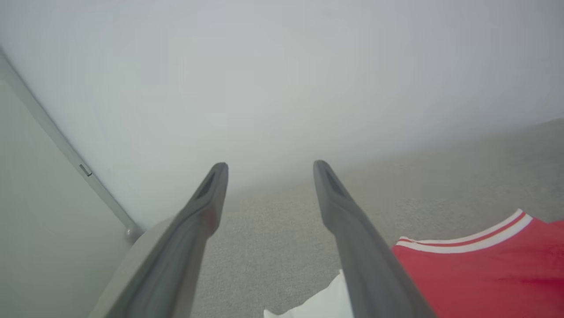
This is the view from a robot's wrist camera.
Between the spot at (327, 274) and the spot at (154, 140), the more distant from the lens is the spot at (154, 140).
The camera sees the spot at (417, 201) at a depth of 319 mm.
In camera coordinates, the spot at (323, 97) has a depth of 507 mm.
